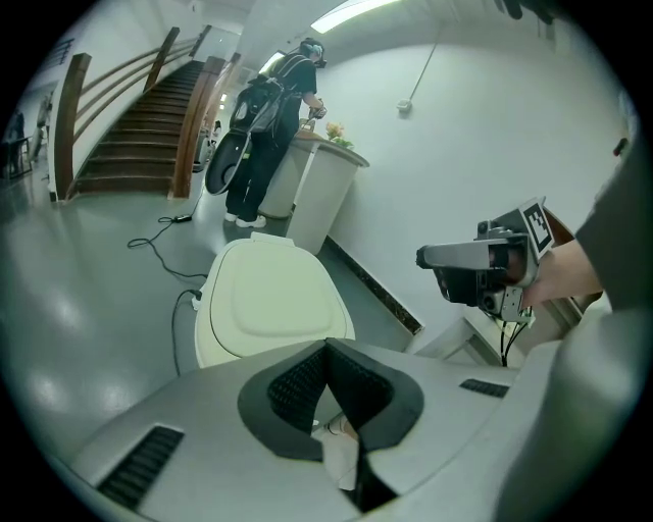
depth to the point at x=322, y=219: 105 cm.
depth to the point at x=383, y=219: 107 cm.
depth to the point at x=216, y=162: 82 cm.
depth to the point at x=429, y=178: 80 cm.
depth to the point at x=243, y=238: 105 cm.
depth to the point at x=466, y=238: 68 cm.
range the point at x=383, y=219 to the point at x=251, y=253: 101 cm.
sensor-to-point at x=251, y=253 distance: 28 cm.
